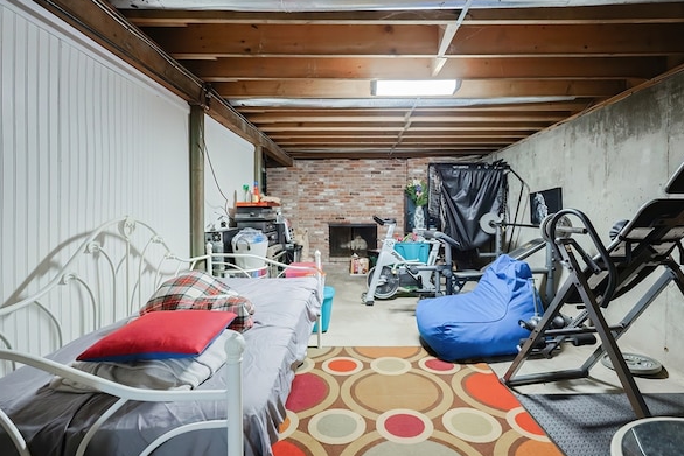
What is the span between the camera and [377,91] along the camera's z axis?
112 inches

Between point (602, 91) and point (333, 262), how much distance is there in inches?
201

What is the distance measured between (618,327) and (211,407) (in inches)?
88.6

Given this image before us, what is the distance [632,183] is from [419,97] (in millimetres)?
1937

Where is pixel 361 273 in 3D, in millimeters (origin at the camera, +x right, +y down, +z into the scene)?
(368, 860, 6039)

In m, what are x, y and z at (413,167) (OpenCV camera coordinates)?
(1.46, -1.22, 6.51)

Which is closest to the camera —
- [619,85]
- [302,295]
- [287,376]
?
[287,376]

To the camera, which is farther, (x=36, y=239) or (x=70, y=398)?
(x=36, y=239)

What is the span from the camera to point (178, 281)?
70.4 inches

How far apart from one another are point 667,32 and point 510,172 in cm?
295

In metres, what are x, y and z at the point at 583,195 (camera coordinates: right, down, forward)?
(2.48, -0.33, 3.26)

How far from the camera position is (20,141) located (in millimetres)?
1387

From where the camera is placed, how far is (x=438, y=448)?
1513 mm

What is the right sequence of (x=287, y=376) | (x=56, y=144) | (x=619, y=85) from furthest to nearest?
(x=619, y=85) > (x=56, y=144) > (x=287, y=376)

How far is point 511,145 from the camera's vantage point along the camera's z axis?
4976 mm

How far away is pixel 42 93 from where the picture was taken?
1.49 metres

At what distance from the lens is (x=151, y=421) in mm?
871

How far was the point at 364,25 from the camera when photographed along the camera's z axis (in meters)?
2.14

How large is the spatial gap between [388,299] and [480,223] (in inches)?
76.0

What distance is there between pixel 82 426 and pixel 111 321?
4.13 ft

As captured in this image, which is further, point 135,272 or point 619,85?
point 619,85

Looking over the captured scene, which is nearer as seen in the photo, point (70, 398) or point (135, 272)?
point (70, 398)

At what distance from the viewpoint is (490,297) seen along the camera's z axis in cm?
275
